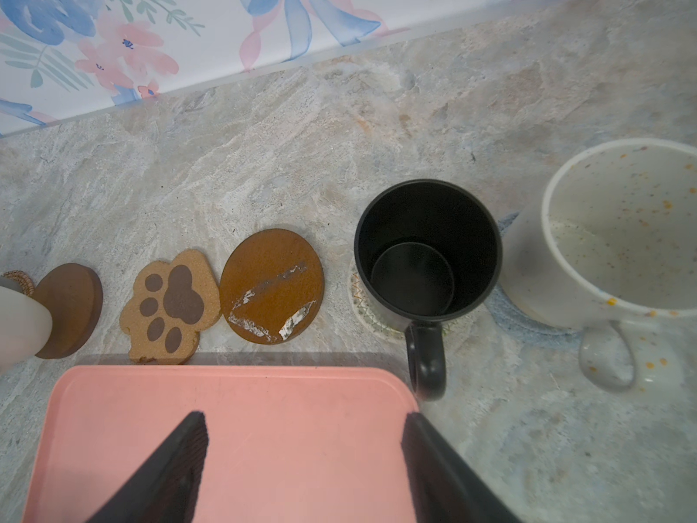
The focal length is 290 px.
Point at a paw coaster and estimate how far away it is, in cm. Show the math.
Position in the image: (171, 309)
Endpoints: (153, 262), (186, 359)
Apparent span = √((186 - 153)² + (359 - 262)²) = 102 px
True span ≈ 12.1 cm
Distance from the camera = focal length × true span / apparent span = 290 × 12.1 / 102 = 34.4 cm
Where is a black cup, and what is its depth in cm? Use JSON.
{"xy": [426, 247], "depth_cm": 26.4}
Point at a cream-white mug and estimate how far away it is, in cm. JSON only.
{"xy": [624, 247], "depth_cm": 21.2}
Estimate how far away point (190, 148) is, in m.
0.405
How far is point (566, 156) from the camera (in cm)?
27.0
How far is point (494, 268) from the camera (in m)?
0.163
